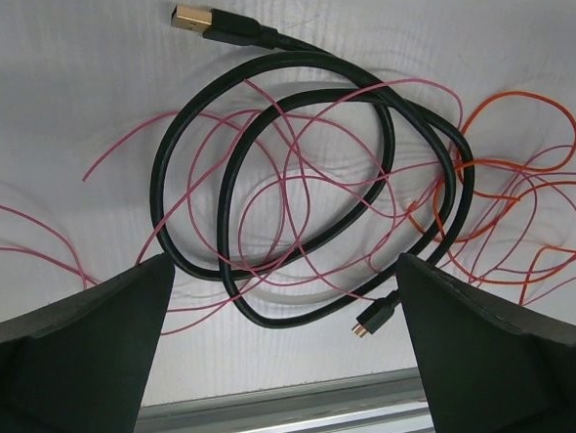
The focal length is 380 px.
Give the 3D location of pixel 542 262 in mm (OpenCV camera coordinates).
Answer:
(174, 32, 261)

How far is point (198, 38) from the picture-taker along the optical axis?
0.148 metres

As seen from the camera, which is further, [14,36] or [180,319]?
[180,319]

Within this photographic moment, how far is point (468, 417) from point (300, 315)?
144mm

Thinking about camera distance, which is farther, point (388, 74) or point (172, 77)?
point (388, 74)

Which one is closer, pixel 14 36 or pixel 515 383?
pixel 515 383

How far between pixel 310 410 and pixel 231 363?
8.5 centimetres

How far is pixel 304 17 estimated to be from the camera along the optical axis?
154 mm

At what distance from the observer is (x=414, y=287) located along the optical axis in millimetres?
129

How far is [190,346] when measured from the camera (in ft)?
0.721

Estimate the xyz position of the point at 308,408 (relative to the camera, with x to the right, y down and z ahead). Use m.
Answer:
(0.014, 0.140, 0.277)

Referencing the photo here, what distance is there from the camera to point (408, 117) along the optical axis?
177 millimetres

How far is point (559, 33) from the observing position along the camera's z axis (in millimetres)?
185

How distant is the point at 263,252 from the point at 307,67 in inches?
3.69

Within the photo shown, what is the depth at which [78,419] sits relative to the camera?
82 millimetres

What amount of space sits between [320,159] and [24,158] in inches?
4.98

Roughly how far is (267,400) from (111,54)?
228 millimetres

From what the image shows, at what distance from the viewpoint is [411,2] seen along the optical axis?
161 millimetres

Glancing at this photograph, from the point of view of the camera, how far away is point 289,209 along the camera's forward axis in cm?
19.3

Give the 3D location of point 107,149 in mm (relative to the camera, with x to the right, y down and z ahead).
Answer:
(-76, -28, 158)

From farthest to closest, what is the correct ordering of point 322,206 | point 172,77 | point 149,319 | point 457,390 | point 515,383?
point 322,206
point 172,77
point 149,319
point 457,390
point 515,383

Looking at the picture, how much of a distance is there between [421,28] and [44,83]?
0.513 feet

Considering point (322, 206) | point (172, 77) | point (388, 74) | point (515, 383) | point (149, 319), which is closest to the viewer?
point (515, 383)
